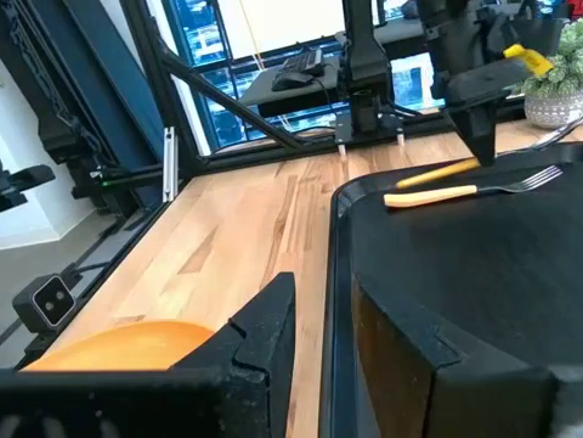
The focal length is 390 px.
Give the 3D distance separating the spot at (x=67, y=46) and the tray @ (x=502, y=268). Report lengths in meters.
About 2.974 m.

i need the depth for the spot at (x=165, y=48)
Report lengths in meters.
About 0.726 m.

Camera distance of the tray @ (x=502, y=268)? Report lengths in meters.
About 0.359 m.

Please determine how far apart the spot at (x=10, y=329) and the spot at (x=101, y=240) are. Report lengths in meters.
About 0.898 m.

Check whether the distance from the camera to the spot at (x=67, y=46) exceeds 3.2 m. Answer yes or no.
No.

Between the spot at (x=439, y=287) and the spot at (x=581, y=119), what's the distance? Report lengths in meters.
About 0.447 m.

